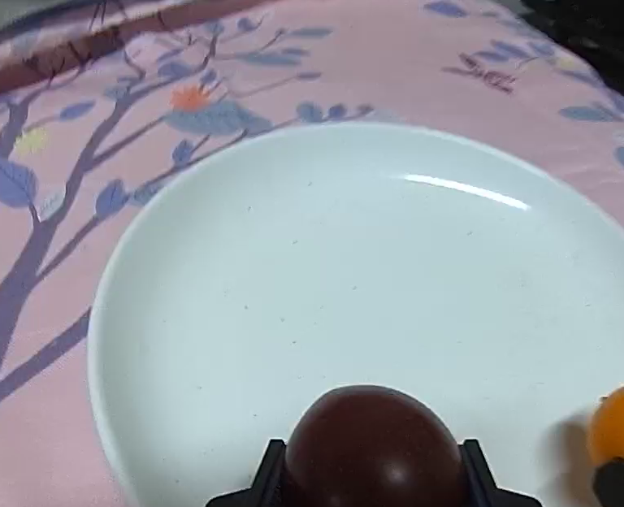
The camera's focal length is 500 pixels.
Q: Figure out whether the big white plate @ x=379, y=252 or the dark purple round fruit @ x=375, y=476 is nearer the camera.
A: dark purple round fruit
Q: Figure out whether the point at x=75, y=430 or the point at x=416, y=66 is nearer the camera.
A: point at x=75, y=430
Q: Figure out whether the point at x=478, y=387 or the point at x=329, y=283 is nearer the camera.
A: point at x=478, y=387
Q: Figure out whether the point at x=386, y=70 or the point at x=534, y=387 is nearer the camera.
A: point at x=534, y=387
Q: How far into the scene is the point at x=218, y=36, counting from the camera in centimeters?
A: 41.9
